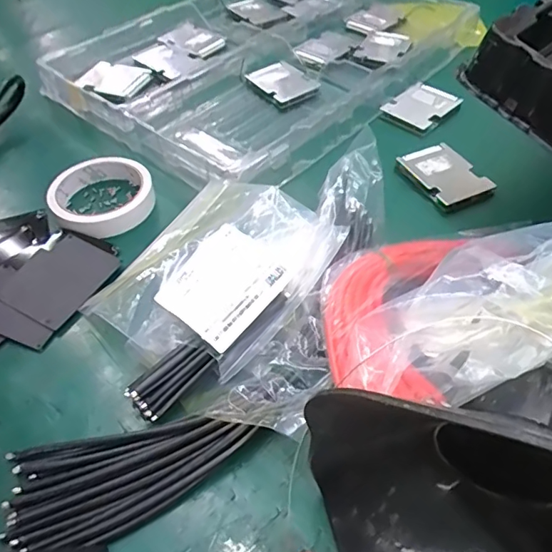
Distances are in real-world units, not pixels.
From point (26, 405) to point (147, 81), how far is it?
41.6 centimetres

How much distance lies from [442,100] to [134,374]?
449 millimetres

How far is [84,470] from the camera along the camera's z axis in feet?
0.948

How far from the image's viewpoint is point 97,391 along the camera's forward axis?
0.332m

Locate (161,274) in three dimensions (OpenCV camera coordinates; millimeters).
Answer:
(-83, -1, 355)

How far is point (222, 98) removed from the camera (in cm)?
57.6

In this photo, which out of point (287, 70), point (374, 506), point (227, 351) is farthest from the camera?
point (287, 70)

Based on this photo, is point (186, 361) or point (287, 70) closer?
point (186, 361)

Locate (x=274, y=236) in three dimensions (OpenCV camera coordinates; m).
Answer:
(-0.001, -0.030, 0.368)

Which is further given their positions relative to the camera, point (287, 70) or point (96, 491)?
point (287, 70)

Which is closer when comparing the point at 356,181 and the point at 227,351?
the point at 227,351

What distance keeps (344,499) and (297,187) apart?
30.5 centimetres

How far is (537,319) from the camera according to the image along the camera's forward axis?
0.777ft

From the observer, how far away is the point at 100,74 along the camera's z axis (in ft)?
2.010

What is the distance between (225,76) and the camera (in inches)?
22.98

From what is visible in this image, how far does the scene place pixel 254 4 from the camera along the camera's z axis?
0.715 m

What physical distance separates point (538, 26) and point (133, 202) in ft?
1.097

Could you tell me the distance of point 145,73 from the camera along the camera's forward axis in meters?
0.590

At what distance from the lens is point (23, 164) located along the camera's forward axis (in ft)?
1.668

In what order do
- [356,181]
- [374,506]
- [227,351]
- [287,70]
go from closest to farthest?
[374,506]
[227,351]
[356,181]
[287,70]

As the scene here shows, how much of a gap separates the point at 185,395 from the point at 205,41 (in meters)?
0.506

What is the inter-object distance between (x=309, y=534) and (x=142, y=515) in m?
0.096

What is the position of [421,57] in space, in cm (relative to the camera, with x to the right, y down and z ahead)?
(17.3, -26.0, 57.9)
